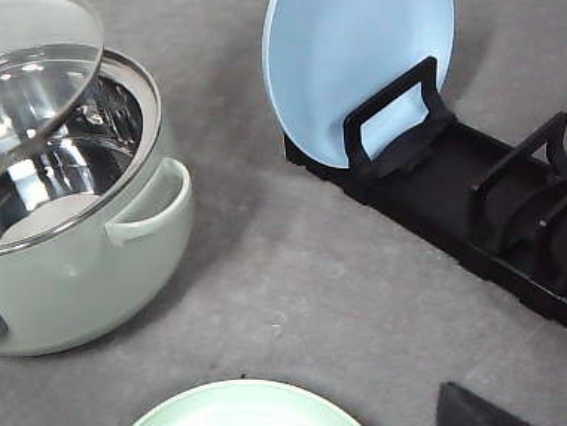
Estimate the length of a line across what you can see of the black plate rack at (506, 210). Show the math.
Physical size ≈ 13.0 cm
Edges: (465, 267), (561, 113)
Size in pixels = √((561 - 465)² + (267 - 113)²) = 181 px
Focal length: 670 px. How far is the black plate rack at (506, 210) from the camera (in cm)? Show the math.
Distance = focal length · physical size / size in pixels = 670 · 13.0 / 181 = 48.1 cm
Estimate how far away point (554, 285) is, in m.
0.462
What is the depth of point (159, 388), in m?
0.494
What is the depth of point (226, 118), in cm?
68.1
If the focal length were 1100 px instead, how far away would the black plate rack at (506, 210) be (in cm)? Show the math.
Distance = focal length · physical size / size in pixels = 1100 · 13.0 / 181 = 79.0 cm
